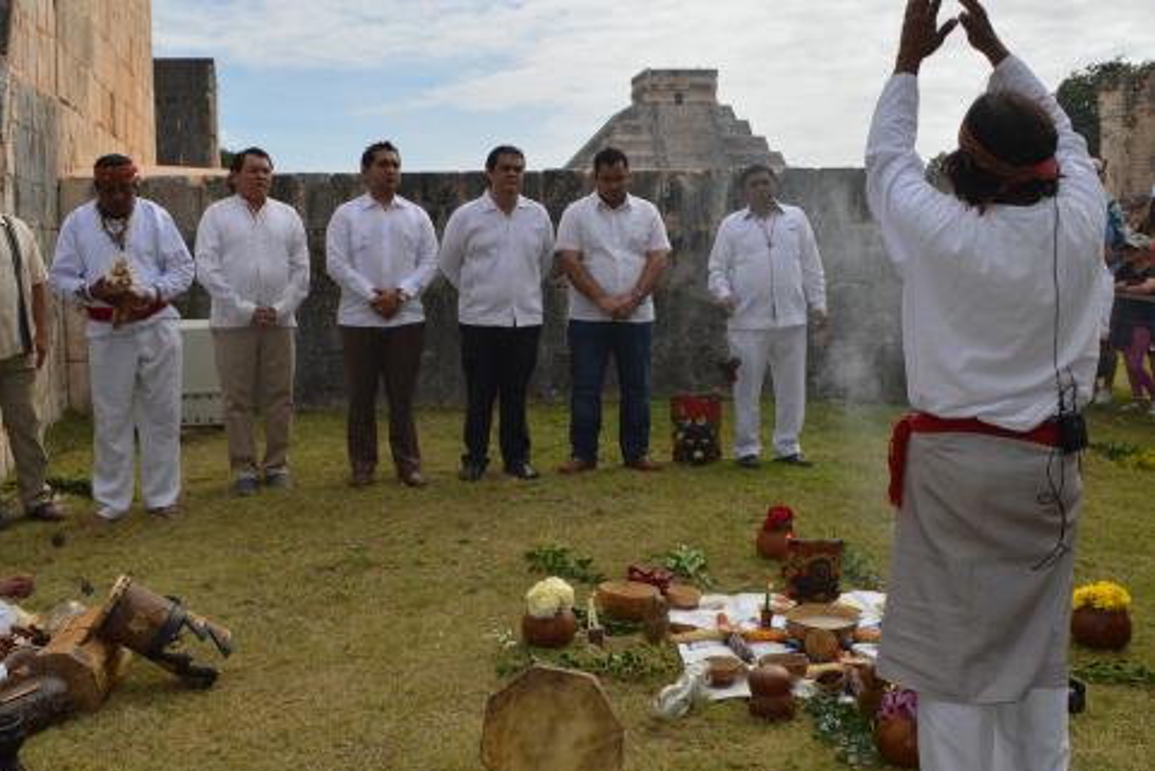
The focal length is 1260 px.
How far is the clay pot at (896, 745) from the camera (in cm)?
395.1
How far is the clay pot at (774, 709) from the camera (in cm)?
436.3
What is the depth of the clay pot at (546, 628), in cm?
507.8
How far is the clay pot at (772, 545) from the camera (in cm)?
644.9
